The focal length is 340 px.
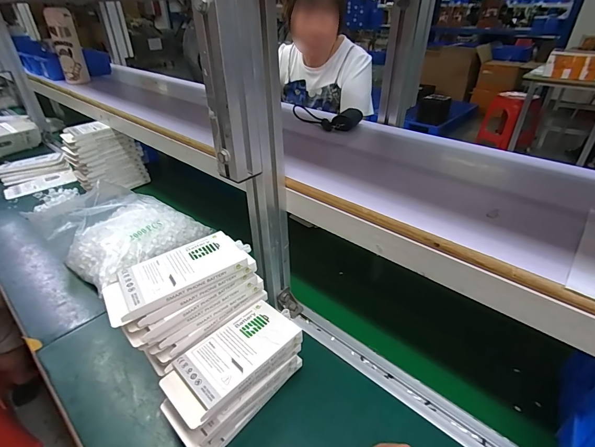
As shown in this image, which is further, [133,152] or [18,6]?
[18,6]

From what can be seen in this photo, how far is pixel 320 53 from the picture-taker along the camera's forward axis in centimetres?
107.9

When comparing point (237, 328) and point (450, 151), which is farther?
point (450, 151)

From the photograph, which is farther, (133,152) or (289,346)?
(133,152)

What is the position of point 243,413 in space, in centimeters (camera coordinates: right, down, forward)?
(-6.4, 22.5, 39.7)

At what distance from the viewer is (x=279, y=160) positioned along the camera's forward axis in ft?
1.444

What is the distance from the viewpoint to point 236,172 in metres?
0.397

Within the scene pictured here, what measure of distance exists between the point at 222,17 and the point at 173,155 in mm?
565

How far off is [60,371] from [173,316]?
24.8cm

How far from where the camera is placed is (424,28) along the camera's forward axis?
1.921 feet

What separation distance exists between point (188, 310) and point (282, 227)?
0.181 metres

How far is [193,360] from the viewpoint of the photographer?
1.241 ft

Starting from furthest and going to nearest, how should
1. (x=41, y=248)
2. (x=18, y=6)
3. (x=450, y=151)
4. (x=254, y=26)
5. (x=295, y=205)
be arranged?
(x=18, y=6) > (x=41, y=248) > (x=450, y=151) > (x=295, y=205) > (x=254, y=26)

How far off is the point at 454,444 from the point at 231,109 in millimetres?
455

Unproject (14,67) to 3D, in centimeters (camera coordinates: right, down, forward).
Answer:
(-89.6, -49.4, 106.1)

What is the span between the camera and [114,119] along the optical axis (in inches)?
31.29

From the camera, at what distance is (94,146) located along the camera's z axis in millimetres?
801

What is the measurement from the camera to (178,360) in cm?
38.0

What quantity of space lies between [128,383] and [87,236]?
11.83 inches

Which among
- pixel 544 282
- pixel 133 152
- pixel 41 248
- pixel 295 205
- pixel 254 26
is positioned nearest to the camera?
pixel 544 282

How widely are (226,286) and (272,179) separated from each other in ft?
0.489

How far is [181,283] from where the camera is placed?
364mm

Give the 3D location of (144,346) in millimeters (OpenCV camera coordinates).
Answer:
(-162, 131, 355)
